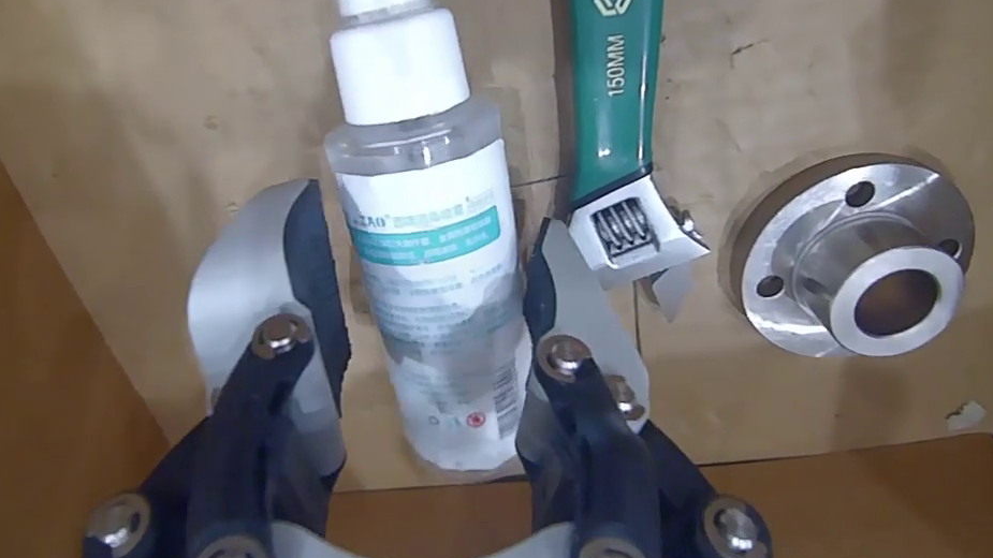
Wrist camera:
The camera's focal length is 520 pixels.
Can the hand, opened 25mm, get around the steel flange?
Nope
